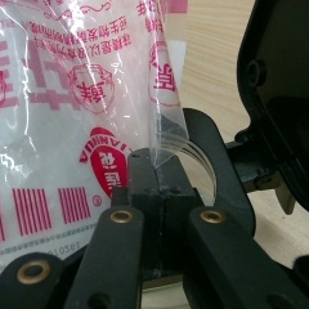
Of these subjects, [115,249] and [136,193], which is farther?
[136,193]

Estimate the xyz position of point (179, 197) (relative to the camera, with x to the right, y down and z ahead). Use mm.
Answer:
(7, 12, 79)

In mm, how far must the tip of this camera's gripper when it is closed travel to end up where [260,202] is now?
107

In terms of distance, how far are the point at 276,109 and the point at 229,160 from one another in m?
0.03

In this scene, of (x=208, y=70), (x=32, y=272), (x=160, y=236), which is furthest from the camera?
(x=208, y=70)

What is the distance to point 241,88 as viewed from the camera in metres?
0.12

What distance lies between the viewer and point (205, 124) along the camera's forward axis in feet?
0.37

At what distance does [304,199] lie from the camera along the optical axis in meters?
0.09

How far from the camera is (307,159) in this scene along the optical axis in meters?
0.09

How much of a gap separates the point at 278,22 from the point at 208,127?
0.136 ft

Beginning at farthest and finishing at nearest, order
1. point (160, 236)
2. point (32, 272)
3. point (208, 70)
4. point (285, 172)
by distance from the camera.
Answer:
point (208, 70)
point (285, 172)
point (160, 236)
point (32, 272)

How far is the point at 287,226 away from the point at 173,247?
0.411ft

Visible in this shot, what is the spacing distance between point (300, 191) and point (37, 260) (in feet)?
0.27

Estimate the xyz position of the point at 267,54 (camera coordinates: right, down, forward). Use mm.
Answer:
(41, -36, 106)

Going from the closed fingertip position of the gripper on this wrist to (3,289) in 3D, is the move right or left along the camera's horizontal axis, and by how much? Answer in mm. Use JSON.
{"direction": "left", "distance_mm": 25}

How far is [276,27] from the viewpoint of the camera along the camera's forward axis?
3.88 inches

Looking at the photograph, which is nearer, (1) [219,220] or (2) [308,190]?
(1) [219,220]

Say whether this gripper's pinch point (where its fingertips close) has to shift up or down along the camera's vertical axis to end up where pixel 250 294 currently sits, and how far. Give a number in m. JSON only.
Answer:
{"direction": "down", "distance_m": 0.017}

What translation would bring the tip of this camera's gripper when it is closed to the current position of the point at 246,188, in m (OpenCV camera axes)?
(0.039, 0.007, 0.002)

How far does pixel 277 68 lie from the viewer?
0.335ft

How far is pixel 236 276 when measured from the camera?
0.05 metres

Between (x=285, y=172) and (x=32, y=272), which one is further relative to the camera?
(x=285, y=172)

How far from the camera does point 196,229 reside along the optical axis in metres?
0.07

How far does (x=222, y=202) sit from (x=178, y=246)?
2.5cm

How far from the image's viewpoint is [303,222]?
0.18 m

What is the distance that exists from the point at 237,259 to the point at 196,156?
2.07 inches

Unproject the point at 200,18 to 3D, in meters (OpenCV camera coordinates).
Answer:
(0.049, -0.149, 0.313)
